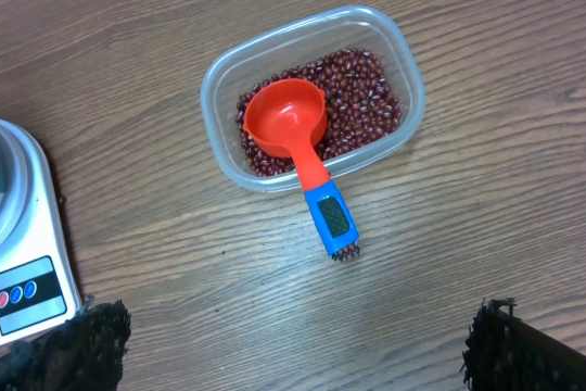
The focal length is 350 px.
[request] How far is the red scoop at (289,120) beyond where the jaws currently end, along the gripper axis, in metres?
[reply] Something like 0.226 m.
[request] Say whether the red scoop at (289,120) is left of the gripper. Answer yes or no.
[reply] Yes
